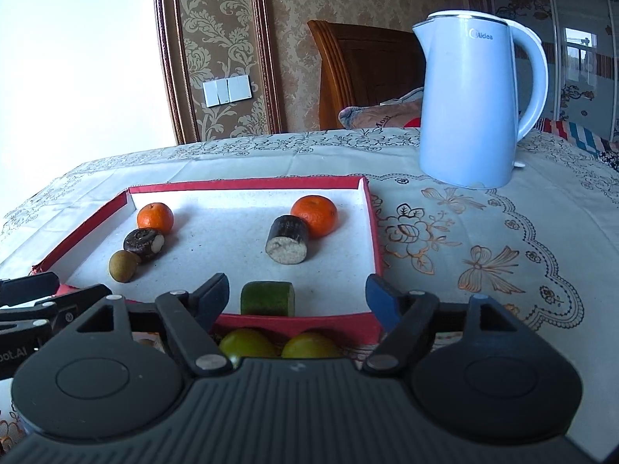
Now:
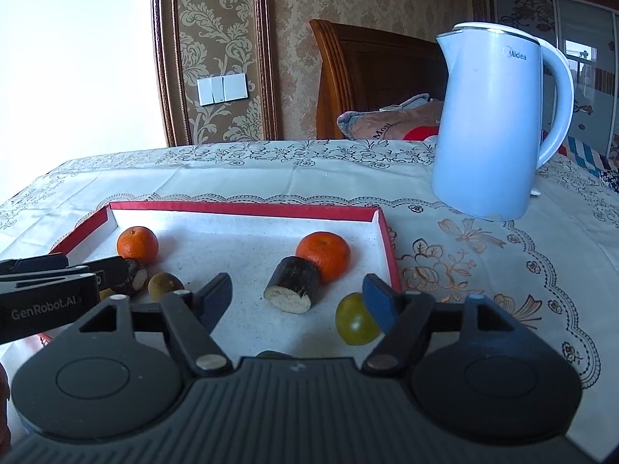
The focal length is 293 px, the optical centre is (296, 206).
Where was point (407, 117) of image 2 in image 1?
[406, 110]
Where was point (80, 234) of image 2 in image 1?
[101, 216]
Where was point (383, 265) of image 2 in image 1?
[367, 225]
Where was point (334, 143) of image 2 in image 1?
[332, 133]
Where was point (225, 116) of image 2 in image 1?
[231, 116]
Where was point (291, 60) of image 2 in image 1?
[291, 60]
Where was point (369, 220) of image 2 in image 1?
[356, 187]
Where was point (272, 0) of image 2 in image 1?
[270, 4]
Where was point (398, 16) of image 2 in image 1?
[394, 13]
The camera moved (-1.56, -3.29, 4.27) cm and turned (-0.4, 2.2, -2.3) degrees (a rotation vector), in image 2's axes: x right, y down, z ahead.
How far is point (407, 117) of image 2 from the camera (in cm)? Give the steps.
In image 1: (406, 110)
Lens distortion: too large to triangulate
Depth: about 107.0 cm
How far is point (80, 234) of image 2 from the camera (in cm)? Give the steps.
In image 1: (101, 216)
Lens distortion: too large to triangulate
Depth: about 26.0 cm
